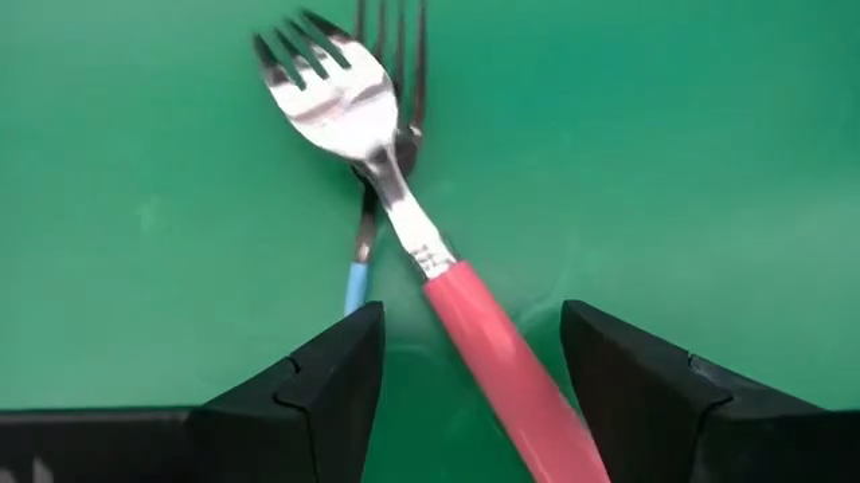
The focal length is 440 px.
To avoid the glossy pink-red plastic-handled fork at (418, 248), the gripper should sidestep right.
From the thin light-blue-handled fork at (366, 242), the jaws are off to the right as seen in the photo.
